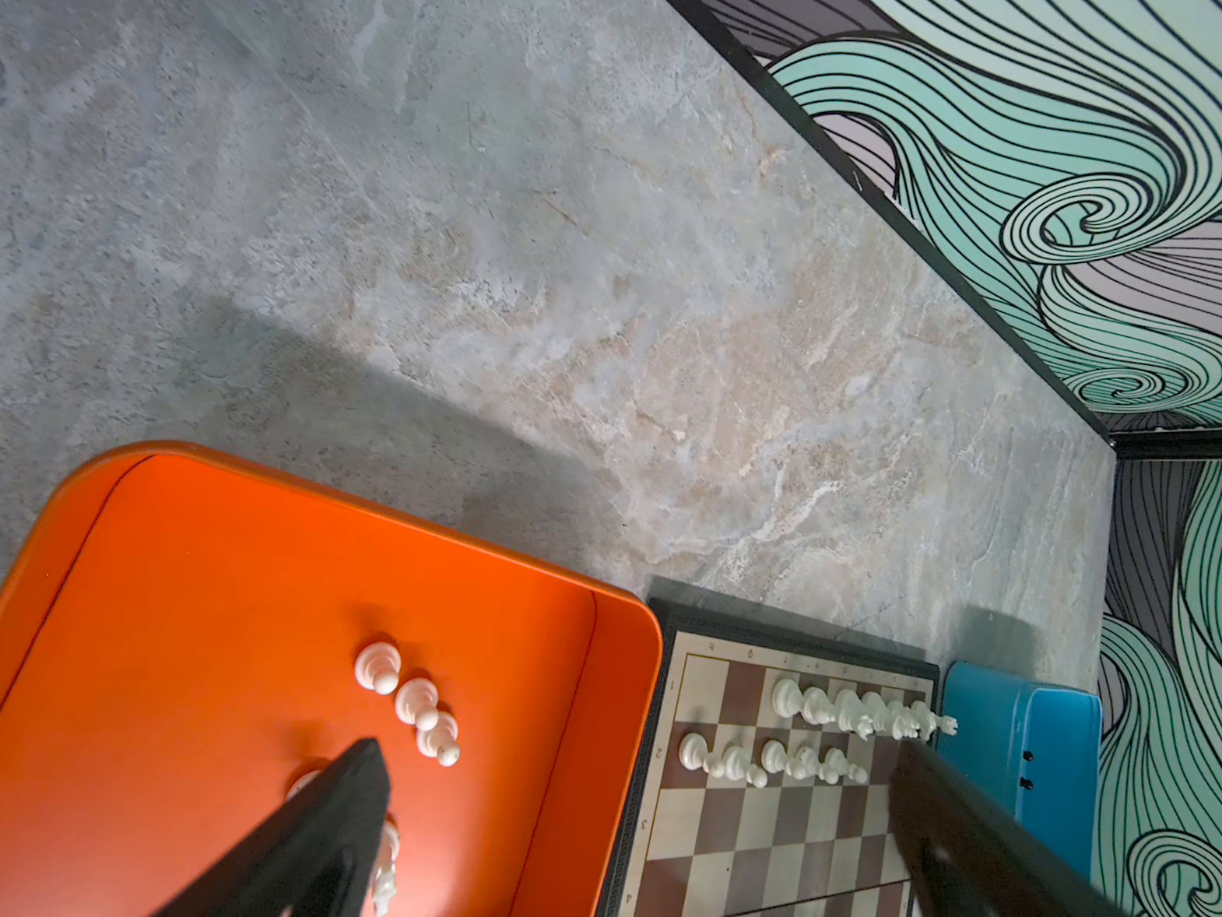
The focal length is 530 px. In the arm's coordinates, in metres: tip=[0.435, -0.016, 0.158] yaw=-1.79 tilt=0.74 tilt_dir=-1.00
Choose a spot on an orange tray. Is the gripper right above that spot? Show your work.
Orange tray: at (152, 691)
Going straight down, the gripper lands at: (439, 610)
Gap right in the image ≈ -0.087 m
Gap up in the image ≈ -0.013 m
Image right, in the arm's axes = (cos(yaw), sin(yaw)) = (cos(-1.79), sin(-1.79)) = (-0.217, -0.976)
Image up, in the arm's axes = (-sin(yaw), cos(yaw)) = (0.976, -0.217)
Move = gap right × image right + gap up × image up = -0.087 × (-0.217, -0.976) + (-0.013) × (0.976, -0.217) = (0.006, 0.088) m
Target = tip + move = (0.435, -0.016) + (0.006, 0.088) = (0.441, 0.072) m
Distance to move = √(0.006² + 0.088²) = 0.088 m
Lined up (within 0.02 m)? 0.088 ≥ 0.02, so no
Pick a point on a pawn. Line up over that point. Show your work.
Pawn: at (437, 739)
Going straight down, the gripper lands at: (439, 610)
Gap right in the image ≈ -0.002 m
Gap up in the image ≈ -0.045 m
Image right, in the arm's axes = (cos(yaw), sin(yaw)) = (cos(-1.79), sin(-1.79)) = (-0.217, -0.976)
Image up, in the arm's axes = (-sin(yaw), cos(yaw)) = (0.976, -0.217)
Move = gap right × image right + gap up × image up = -0.002 × (-0.217, -0.976) + (-0.045) × (0.976, -0.217) = (-0.043, 0.012) m
Target = tip + move = (0.435, -0.016) + (-0.043, 0.012) = (0.392, -0.004) m
Distance to move = √((-0.043)² + 0.012²) = 0.045 m
Already lined up (within 0.02 m)? 0.045 ≥ 0.02, so no
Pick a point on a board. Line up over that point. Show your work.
Board: at (790, 847)
Going straight down, the gripper lands at: (439, 610)
Gap right in the image ≈ 0.203 m
Gap up in the image ≈ -0.157 m
Image right, in the arm's axes = (cos(yaw), sin(yaw)) = (cos(-1.79), sin(-1.79)) = (-0.217, -0.976)
Image up, in the arm's axes = (-sin(yaw), cos(yaw)) = (0.976, -0.217)
Move = gap right × image right + gap up × image up = 0.203 × (-0.217, -0.976) + (-0.157) × (0.976, -0.217) = (-0.197, -0.164) m
Target = tip + move = (0.435, -0.016) + (-0.197, -0.164) = (0.238, -0.180) m
Distance to move = √((-0.197)² + (-0.164)²) = 0.256 m
Already lined up (within 0.02 m)? 0.256 ≥ 0.02, so no
